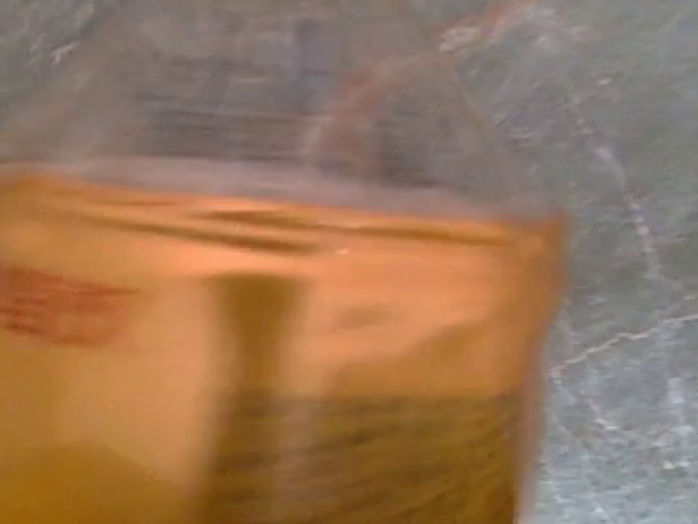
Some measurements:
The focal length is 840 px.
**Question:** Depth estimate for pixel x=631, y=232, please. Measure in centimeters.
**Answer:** 12.8 cm.

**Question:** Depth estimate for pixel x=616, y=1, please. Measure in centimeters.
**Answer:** 12.1 cm.

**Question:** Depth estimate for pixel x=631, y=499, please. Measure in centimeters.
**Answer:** 13.8 cm.

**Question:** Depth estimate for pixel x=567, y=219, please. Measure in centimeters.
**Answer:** 12.7 cm.

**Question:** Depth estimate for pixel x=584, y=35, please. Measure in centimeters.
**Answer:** 12.2 cm.

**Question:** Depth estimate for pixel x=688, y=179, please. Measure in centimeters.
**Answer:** 12.7 cm.

